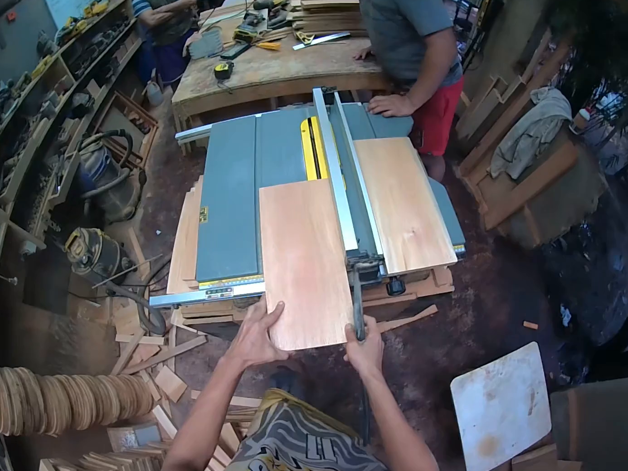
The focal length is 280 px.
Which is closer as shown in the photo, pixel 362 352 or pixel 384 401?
pixel 384 401

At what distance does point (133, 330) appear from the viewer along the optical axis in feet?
4.251

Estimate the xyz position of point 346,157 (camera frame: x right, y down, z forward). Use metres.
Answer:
(0.084, -0.212, 0.732)

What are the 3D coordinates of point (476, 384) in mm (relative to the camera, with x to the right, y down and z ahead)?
(643, 585, 855)

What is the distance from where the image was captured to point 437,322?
53.70 inches

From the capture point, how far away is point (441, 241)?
61.3 centimetres

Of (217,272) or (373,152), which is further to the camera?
(373,152)

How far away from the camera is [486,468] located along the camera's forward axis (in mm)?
663

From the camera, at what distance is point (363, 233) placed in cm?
61.7

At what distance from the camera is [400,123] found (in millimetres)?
829

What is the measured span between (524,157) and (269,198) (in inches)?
61.04

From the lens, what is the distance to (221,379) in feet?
1.415

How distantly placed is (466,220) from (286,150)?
4.633 ft

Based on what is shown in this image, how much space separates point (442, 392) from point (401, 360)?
0.965 feet

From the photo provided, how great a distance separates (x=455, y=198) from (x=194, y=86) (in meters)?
1.727

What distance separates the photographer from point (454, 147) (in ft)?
6.069

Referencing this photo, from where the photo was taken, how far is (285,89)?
1.040 metres

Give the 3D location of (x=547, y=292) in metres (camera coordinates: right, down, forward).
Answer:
(1.768, 0.394, 1.542)

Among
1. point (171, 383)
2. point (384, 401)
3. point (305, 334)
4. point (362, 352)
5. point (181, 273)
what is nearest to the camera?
point (384, 401)

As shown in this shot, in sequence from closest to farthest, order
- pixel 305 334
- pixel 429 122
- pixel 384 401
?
pixel 384 401
pixel 305 334
pixel 429 122

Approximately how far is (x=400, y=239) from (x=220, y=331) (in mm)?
800

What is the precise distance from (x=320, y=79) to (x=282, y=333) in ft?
3.263

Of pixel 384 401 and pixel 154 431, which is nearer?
pixel 384 401
